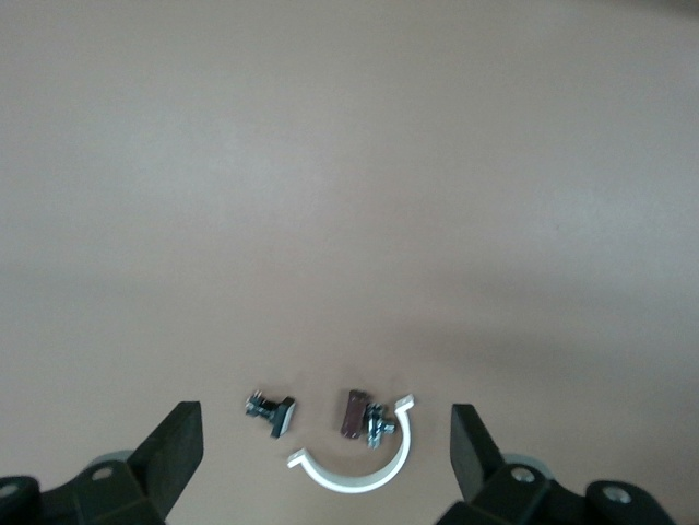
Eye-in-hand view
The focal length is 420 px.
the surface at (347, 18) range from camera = 54.8 centimeters
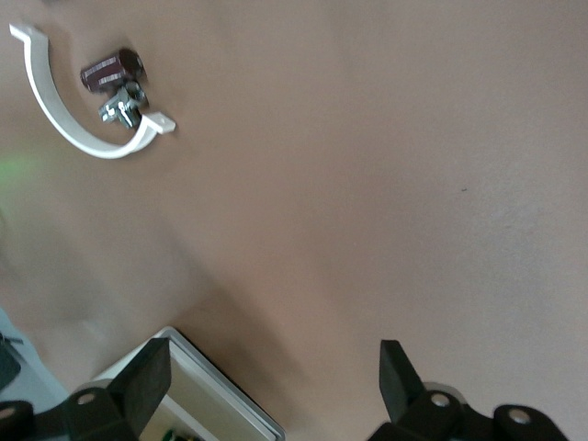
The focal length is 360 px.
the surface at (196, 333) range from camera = 55.6 centimeters
